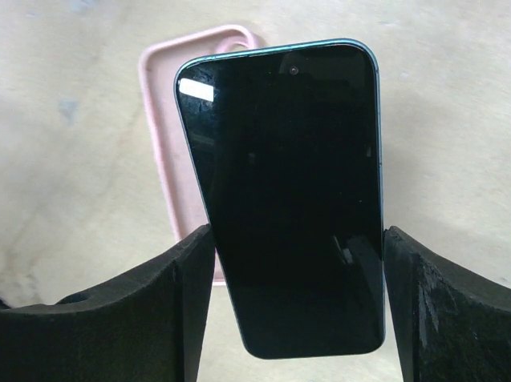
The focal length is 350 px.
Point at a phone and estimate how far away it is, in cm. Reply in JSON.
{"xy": [277, 104], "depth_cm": 12.1}
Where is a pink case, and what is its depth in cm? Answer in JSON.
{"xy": [166, 55], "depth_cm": 21.5}
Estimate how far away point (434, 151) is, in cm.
18.9
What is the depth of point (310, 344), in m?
0.164
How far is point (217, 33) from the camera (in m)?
0.204
